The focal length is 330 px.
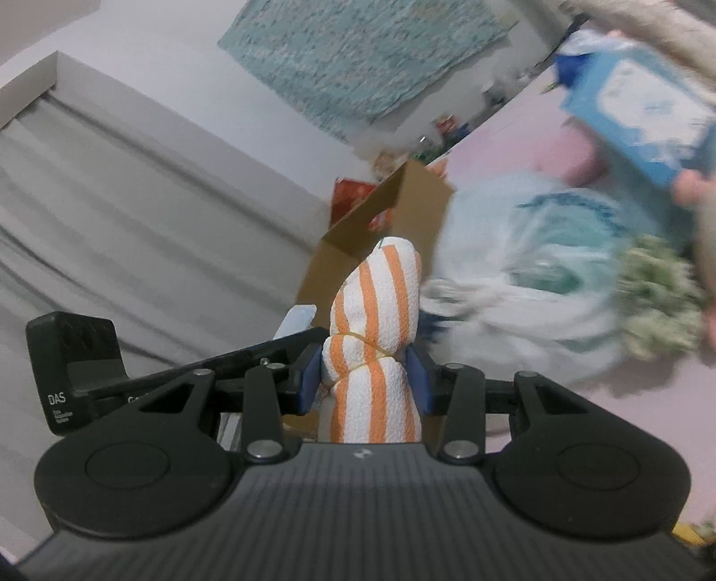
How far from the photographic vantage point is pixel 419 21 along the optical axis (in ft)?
4.30

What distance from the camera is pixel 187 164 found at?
1669mm

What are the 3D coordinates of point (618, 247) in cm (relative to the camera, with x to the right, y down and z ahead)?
(20.1, -2.4, 20.5)

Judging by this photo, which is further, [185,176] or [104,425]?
[185,176]

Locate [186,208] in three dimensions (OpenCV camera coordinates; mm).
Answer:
(-951, -379, 1626)

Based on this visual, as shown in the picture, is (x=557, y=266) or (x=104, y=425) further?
(x=557, y=266)

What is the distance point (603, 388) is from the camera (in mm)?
194

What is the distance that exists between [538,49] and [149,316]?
2.36 metres

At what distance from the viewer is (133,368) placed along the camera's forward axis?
1.24 m

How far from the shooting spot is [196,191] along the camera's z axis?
1.68 meters

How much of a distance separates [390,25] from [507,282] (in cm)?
173.8

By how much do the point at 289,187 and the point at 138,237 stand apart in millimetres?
885

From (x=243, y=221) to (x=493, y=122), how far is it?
155.3cm

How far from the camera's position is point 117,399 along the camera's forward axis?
134 mm

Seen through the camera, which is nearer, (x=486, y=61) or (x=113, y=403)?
(x=113, y=403)

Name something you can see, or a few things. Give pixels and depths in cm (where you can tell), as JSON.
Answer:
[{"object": "green scrunchie", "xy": [658, 295]}, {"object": "tied white plastic bag", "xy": [528, 268], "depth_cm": 22.9}, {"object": "rolled orange-and-white striped towel", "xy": [376, 340], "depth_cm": 12.6}]

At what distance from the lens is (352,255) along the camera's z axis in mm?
690

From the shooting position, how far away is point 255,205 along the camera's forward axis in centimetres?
185.4
